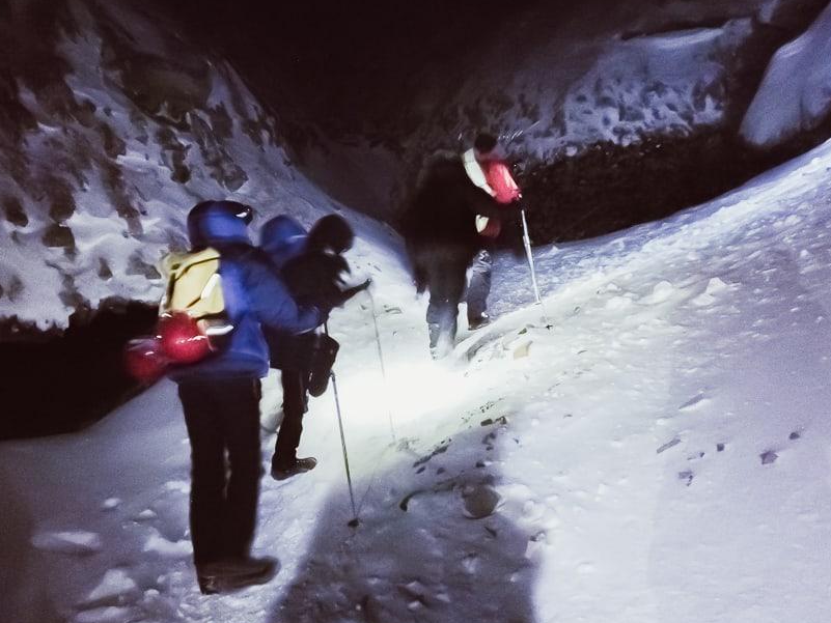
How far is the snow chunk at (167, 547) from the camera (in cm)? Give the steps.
Opposite edges: (144, 541), (192, 552)
Actual span ≈ 34.1 cm
Span in the image = √((192 − 144)² + (552 − 541)²) = 49 px
Focal length ≈ 590 px
Depth = focal length × actual span ÷ span in the image = 590 × 34.1 ÷ 49 = 410.6 cm
